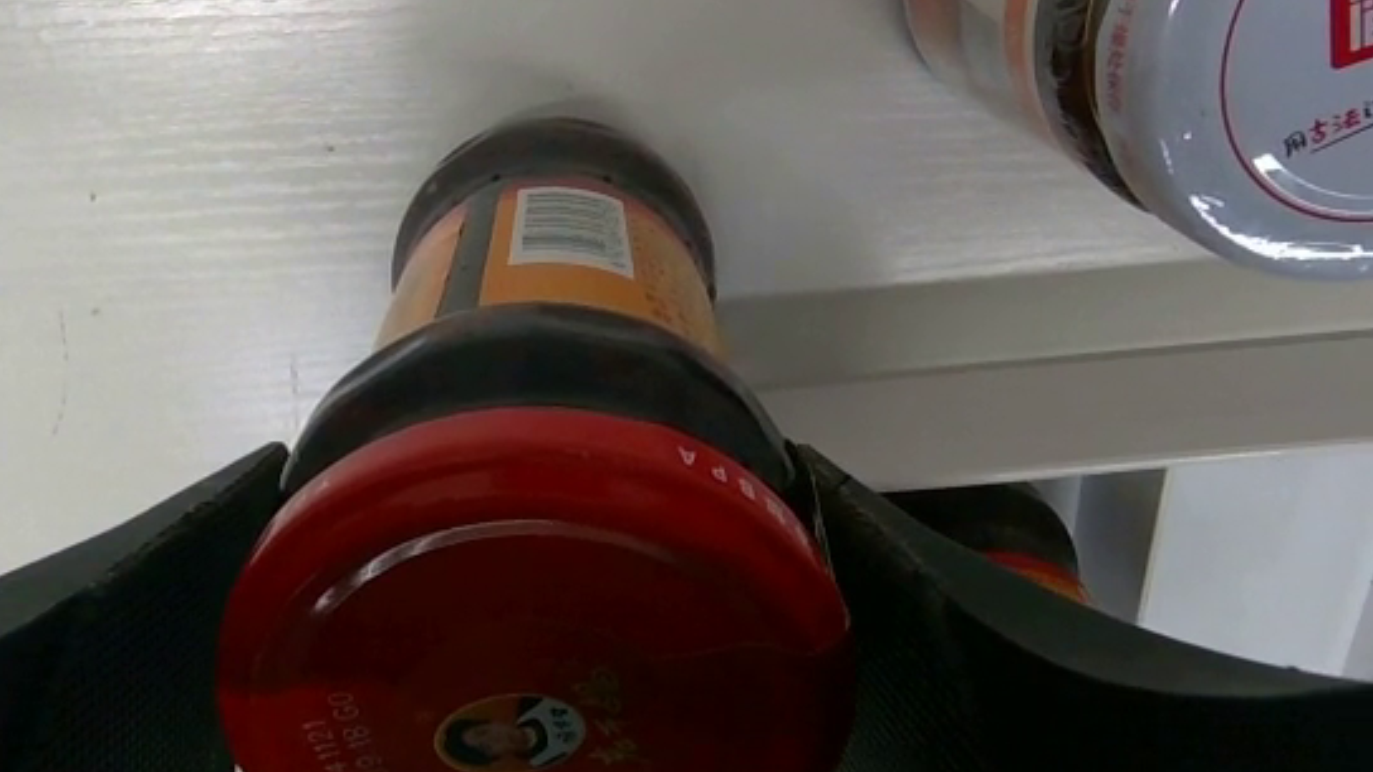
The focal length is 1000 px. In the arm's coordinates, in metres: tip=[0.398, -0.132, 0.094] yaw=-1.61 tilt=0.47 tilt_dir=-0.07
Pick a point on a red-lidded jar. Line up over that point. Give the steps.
Red-lidded jar: pixel (536, 662)
Going straight down, the gripper lands at: (532, 460)
Gap right in the picture: about 0.002 m
Gap up in the picture: about 0.010 m, after correcting for the viewing angle (in raw pixels, the point is below the landing spot)
Picture right, in the arm's axes = (cos(yaw), sin(yaw)) = (cos(-1.61), sin(-1.61)) = (-0.039, -0.999)
Picture up, in the arm's axes = (-sin(yaw), cos(yaw)) = (0.999, -0.039)
Move = gap right * picture right + gap up * picture up = 0.002 * (-0.039, -0.999) + 0.010 * (0.999, -0.039) = (0.010, -0.002) m
Target = tip + move = (0.398, -0.132) + (0.010, -0.002) = (0.408, -0.134) m
Distance to move = sqrt(0.010^2 + (-0.002)^2) = 0.010 m
Lined up already (within 0.02 m)? 0.010 < 0.02, so yes
